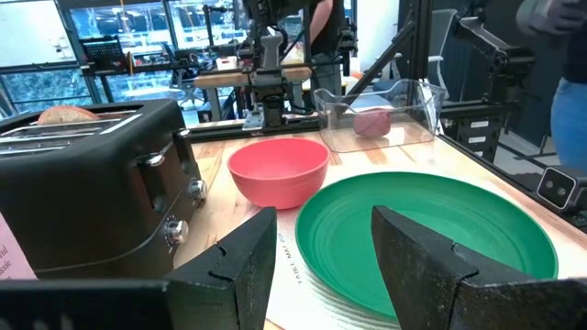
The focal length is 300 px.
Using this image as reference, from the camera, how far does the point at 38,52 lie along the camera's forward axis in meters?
3.437

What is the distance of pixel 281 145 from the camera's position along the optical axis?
1.664ft

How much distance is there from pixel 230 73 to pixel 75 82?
2536 mm

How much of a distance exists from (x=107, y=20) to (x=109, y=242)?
13.764ft

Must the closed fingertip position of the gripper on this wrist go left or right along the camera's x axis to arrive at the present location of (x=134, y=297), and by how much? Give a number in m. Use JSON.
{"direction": "left", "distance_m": 0.029}

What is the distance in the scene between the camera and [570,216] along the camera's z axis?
37.6 centimetres

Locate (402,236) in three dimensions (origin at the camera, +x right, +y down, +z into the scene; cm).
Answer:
(2.9, 1.9, 8.0)

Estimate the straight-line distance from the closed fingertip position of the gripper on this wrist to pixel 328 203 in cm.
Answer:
30.0

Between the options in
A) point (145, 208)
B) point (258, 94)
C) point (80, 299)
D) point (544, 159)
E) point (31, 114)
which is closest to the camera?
point (80, 299)

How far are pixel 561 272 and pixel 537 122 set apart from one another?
322.8 centimetres

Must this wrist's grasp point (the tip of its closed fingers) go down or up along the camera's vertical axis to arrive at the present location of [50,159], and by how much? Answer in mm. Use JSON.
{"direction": "up", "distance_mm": 27}

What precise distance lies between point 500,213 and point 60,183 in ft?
1.485

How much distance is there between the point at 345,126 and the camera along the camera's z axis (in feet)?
2.012

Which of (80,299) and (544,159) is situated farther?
(544,159)

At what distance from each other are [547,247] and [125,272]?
0.405 metres

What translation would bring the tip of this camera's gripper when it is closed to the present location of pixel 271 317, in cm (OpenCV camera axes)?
(-3.5, 12.8, 18.1)

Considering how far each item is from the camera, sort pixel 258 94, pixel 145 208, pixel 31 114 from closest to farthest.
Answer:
1. pixel 145 208
2. pixel 31 114
3. pixel 258 94

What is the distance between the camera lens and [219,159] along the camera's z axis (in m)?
0.665

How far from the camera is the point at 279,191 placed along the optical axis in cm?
40.8

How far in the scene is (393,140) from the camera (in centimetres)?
64.2

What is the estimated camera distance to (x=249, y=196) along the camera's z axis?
0.420m

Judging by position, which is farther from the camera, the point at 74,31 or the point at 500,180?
the point at 74,31

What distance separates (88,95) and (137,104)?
4079mm

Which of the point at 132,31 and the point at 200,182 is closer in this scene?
the point at 200,182

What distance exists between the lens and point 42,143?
315 mm

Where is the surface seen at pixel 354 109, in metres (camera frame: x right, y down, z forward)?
(0.118, -0.119, 0.605)

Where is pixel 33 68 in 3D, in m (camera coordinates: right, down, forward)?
(-3.108, -1.182, 3.479)
